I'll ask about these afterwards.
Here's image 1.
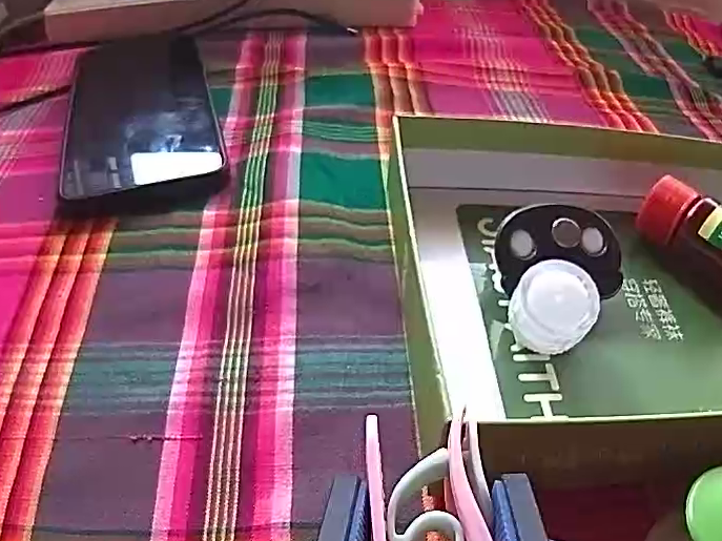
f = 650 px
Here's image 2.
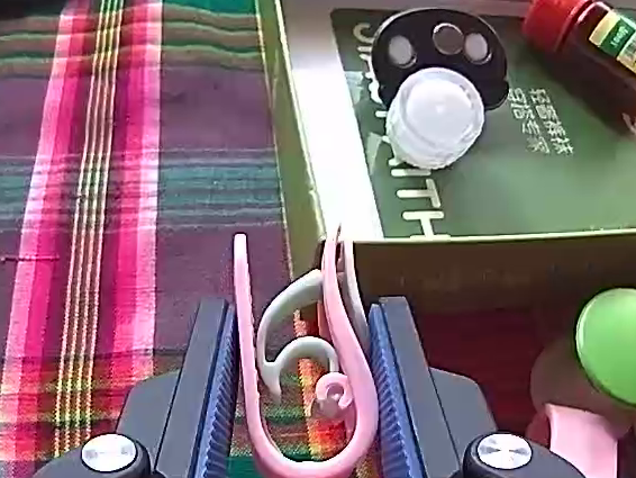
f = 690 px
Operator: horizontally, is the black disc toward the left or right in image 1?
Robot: right
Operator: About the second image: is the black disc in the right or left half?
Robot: right
